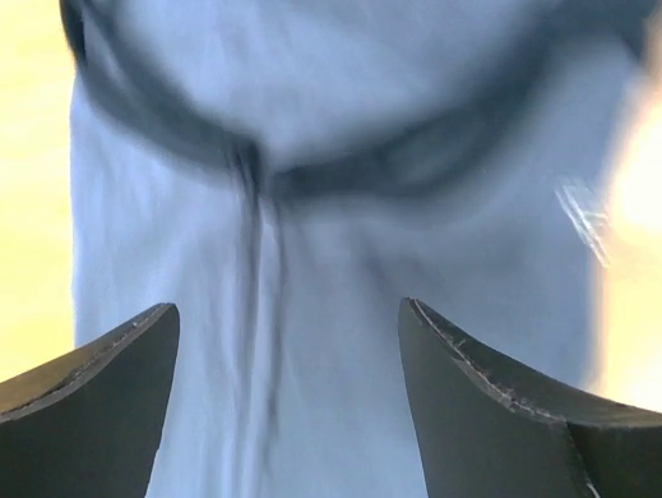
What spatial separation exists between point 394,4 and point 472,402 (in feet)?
0.54

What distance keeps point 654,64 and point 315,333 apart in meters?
0.16

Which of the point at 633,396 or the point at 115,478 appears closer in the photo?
the point at 115,478

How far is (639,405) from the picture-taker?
0.617 ft

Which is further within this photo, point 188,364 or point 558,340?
point 188,364

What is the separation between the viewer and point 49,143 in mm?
265

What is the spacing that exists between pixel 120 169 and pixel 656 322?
24.2 centimetres

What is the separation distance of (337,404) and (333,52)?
0.500ft

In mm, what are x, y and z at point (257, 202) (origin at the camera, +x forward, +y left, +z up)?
(228, 34, 21)

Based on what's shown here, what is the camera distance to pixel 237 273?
237mm

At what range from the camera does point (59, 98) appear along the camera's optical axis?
25.9cm

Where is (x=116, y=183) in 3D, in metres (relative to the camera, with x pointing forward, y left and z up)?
(0.253, 0.110, 0.034)

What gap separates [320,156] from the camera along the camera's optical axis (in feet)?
0.71

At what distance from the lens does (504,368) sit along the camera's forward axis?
94 millimetres

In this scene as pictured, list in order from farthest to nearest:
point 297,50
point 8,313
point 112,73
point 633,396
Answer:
1. point 8,313
2. point 112,73
3. point 297,50
4. point 633,396

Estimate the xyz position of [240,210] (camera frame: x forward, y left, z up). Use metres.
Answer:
(0.232, 0.042, 0.018)

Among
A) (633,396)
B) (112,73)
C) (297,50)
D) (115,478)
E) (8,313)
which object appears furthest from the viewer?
(8,313)

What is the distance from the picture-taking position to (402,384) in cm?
21.7

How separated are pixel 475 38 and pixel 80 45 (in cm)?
19.3

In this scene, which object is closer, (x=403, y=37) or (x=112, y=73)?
(x=403, y=37)

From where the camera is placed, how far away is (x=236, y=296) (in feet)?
0.78

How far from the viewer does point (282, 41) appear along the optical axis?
0.21 metres

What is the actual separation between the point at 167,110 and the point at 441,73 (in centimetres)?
12.8
